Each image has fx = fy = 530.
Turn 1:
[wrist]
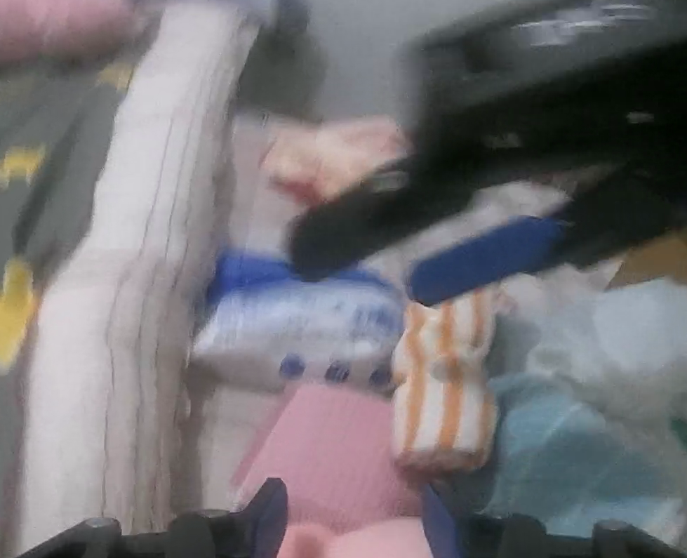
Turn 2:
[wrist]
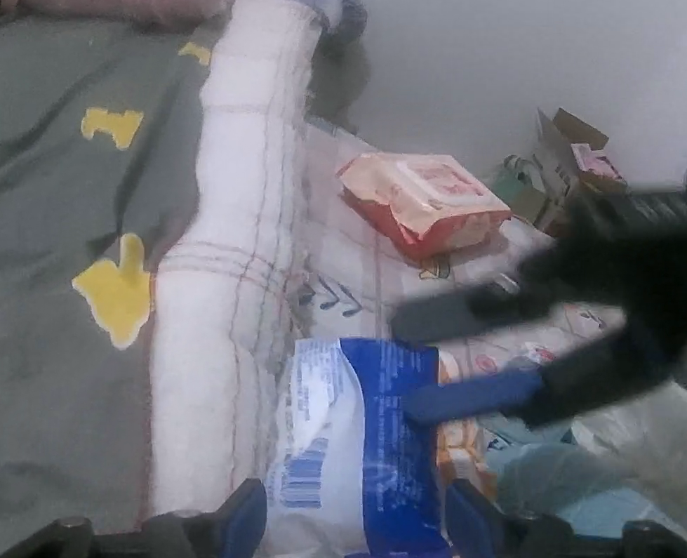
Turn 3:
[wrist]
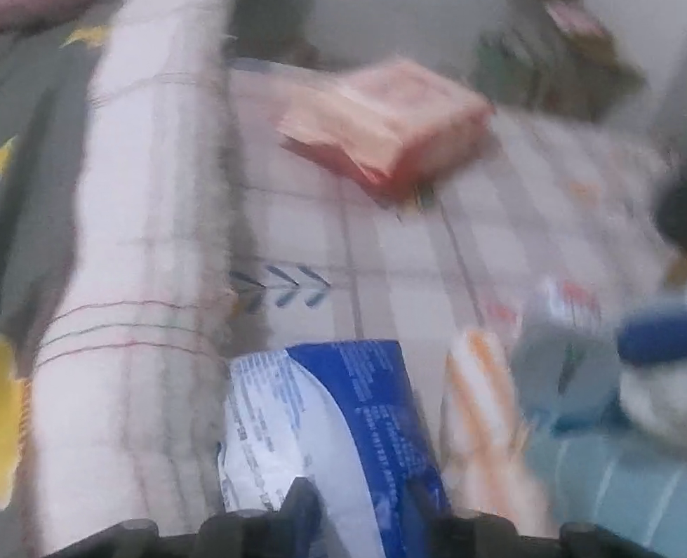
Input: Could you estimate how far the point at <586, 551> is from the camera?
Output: 7.5 cm.
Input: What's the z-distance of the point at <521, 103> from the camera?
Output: 170.4 cm.
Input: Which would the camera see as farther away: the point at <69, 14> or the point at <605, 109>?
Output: The point at <605, 109>.
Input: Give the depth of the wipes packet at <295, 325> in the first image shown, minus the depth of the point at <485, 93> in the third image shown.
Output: -145.5 cm.
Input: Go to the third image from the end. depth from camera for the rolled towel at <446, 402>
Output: 22.2 cm.
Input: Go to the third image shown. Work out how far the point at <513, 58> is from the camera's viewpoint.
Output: 163.1 cm.
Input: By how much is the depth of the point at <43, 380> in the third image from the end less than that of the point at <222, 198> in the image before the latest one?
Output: 12.9 cm.
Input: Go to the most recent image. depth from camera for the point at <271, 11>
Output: 169.6 cm.
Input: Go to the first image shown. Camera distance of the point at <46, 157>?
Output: 34.9 cm.
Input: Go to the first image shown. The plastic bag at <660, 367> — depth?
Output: 23.6 cm.
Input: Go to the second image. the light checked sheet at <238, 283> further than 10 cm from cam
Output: Yes.
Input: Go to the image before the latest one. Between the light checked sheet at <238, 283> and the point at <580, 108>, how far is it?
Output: 207.5 cm.
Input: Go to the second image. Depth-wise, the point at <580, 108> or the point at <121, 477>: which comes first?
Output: The point at <121, 477>.
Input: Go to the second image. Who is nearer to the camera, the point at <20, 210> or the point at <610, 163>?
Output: The point at <20, 210>.
